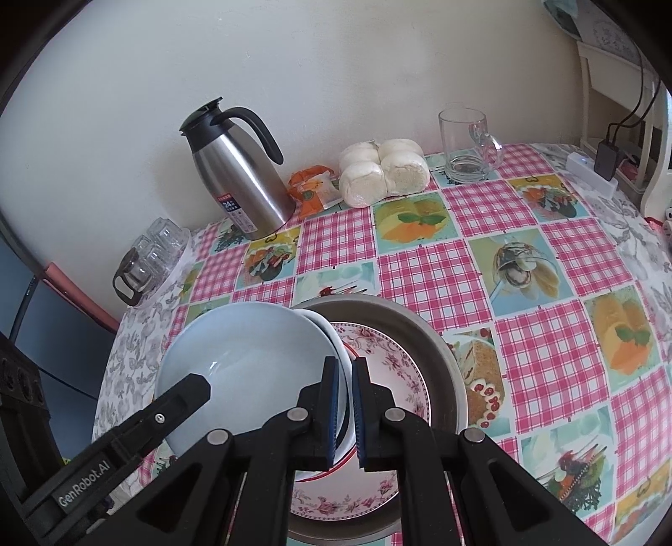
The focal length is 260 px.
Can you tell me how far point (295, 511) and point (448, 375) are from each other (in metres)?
0.167

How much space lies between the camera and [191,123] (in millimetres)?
294

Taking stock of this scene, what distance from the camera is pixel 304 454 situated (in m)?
0.064

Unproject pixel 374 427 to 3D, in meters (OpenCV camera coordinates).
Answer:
(0.010, 0.041, 0.073)

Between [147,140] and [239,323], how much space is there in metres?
0.641

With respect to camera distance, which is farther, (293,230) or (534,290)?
(293,230)

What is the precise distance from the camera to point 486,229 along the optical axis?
0.307 m

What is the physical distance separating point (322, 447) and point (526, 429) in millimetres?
224

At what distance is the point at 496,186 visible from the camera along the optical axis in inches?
13.59

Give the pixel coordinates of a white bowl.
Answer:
(336, 336)

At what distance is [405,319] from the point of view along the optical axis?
220 mm

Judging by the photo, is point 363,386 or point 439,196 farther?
point 439,196

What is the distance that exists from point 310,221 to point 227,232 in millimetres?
232

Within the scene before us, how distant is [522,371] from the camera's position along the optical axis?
0.671 feet

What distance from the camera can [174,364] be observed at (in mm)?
130

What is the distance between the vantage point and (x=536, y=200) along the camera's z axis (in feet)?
0.982

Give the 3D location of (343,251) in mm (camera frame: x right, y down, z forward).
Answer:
(4, -66, 377)

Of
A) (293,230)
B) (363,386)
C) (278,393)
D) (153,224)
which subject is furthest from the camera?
(153,224)
